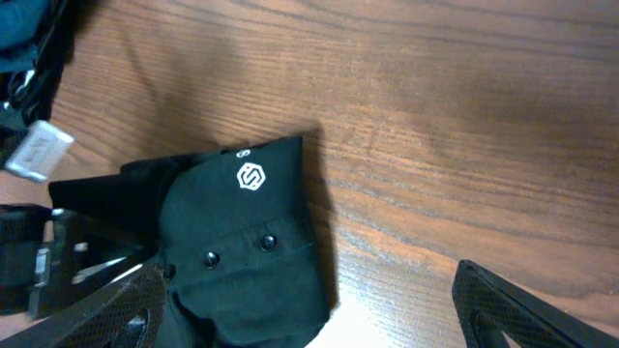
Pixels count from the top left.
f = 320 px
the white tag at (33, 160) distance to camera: 0.224 metres
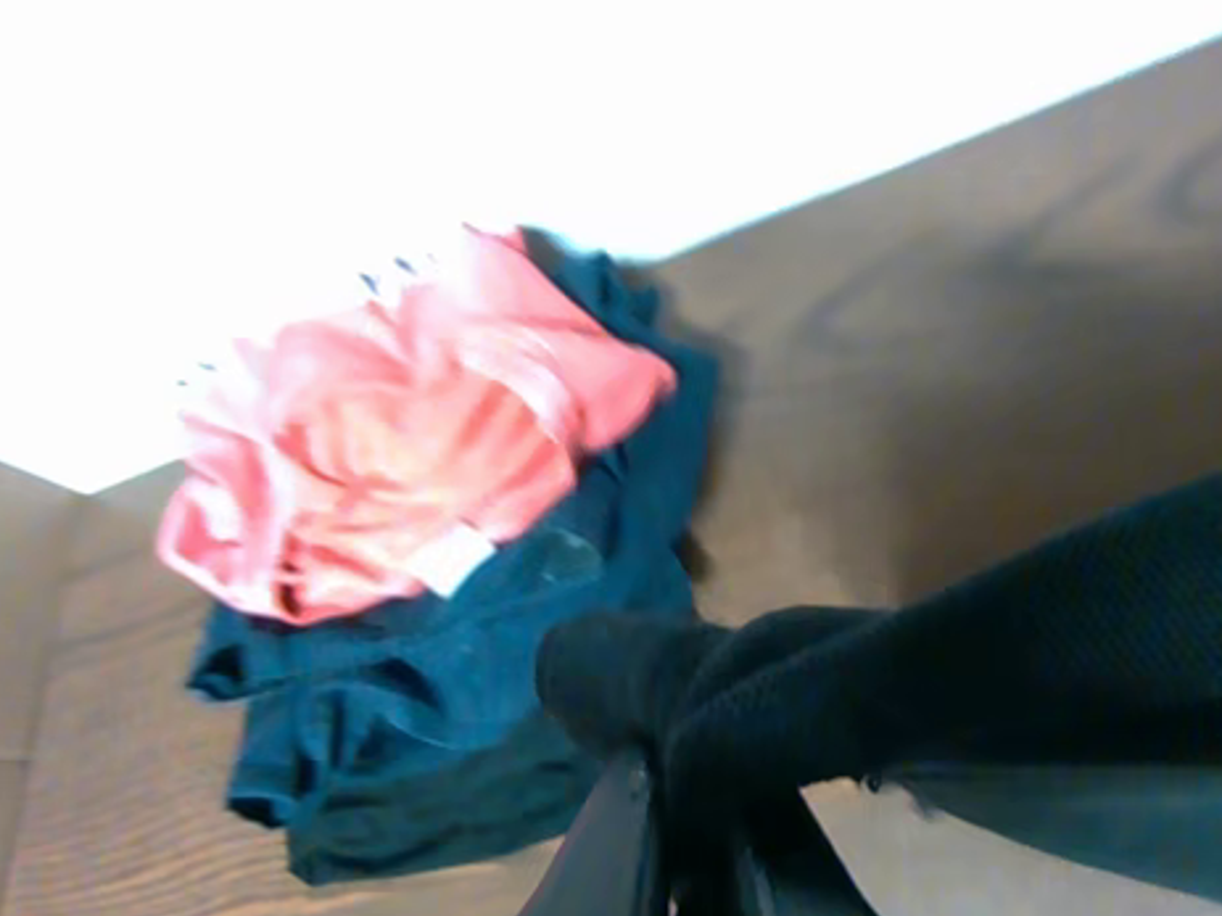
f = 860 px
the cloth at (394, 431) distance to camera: 0.413 metres
